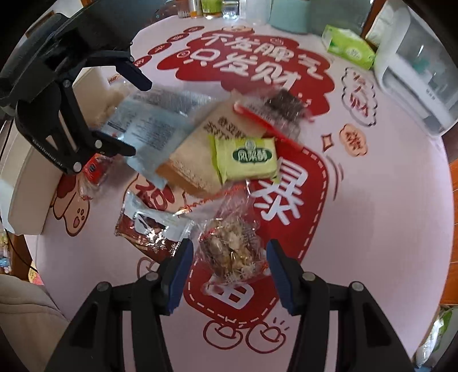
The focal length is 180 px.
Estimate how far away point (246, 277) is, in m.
0.129
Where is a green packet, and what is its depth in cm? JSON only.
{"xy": [239, 159], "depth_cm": 15.6}
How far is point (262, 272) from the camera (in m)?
0.152
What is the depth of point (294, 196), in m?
0.172
